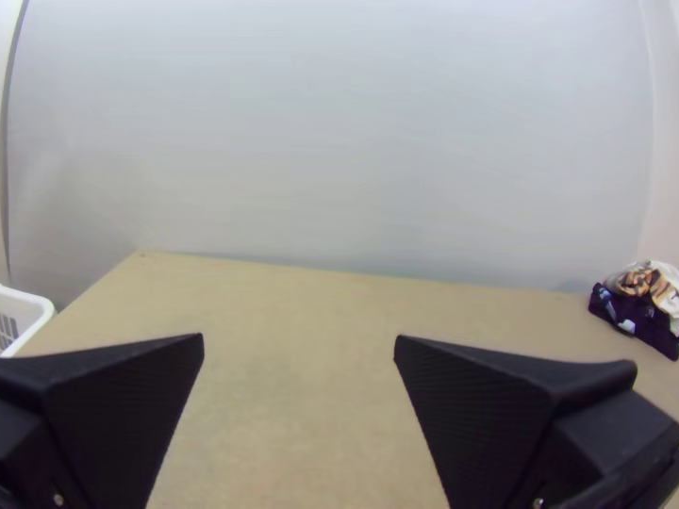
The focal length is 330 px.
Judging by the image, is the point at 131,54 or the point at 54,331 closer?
the point at 54,331

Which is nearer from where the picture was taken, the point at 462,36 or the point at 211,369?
the point at 211,369

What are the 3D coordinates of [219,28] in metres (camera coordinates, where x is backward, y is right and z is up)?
(-0.428, -0.189, 0.388)

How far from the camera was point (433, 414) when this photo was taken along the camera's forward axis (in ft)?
0.27

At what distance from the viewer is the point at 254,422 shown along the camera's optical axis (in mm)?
202

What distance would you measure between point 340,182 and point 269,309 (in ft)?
0.97

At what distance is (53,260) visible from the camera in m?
0.49

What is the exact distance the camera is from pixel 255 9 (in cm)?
42.9

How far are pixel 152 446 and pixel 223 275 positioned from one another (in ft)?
1.18

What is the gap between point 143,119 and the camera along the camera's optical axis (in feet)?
1.49

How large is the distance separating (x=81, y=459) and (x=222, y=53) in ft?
1.89

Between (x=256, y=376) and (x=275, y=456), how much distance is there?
0.08 meters

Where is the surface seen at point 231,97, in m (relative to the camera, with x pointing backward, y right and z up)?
(-0.478, -0.173, 0.265)

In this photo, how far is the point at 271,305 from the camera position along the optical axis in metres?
0.36

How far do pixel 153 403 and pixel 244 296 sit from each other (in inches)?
12.19

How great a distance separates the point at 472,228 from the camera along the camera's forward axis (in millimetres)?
646

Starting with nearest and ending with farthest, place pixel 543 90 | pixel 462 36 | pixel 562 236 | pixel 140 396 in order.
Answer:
pixel 140 396 < pixel 462 36 < pixel 543 90 < pixel 562 236

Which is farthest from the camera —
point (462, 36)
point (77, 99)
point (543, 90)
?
point (543, 90)

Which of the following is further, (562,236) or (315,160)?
(562,236)

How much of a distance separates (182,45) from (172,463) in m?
0.58

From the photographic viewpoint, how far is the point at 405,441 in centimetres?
20.9

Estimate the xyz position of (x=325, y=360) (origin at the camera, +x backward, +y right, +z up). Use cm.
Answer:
(-28.7, -1.1, -9.7)

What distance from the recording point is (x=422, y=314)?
40.5cm
